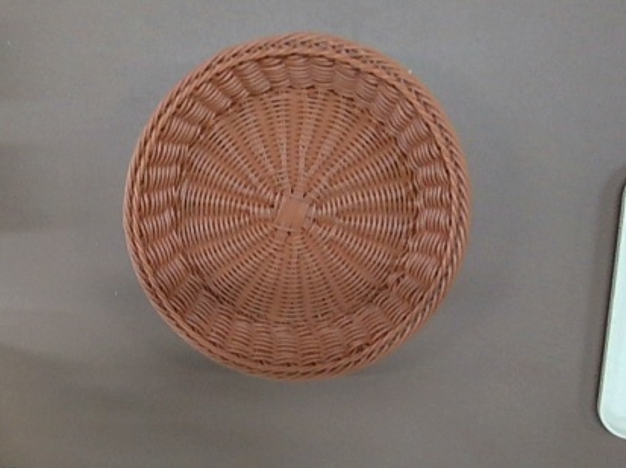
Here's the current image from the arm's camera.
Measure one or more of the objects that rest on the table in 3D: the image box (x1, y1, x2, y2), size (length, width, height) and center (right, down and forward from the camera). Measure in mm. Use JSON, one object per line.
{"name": "round wicker basket", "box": [124, 33, 470, 379], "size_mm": [282, 280, 59], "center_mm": [-19, -17, 530]}

